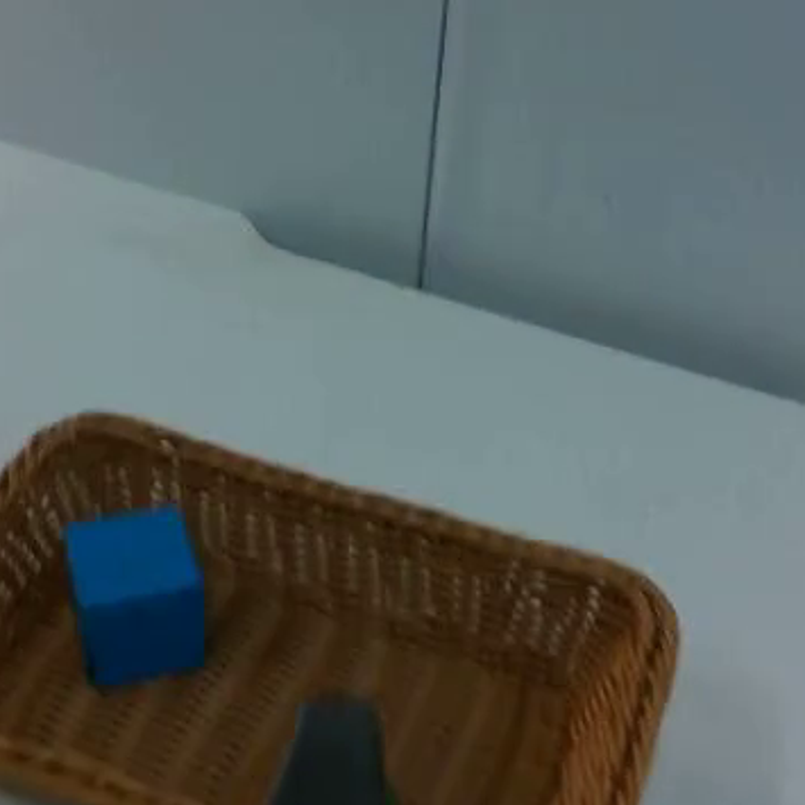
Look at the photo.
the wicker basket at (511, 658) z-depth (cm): 59.1
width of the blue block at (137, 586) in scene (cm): 5.1
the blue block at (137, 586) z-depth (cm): 55.2
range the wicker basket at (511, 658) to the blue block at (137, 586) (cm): 16.5
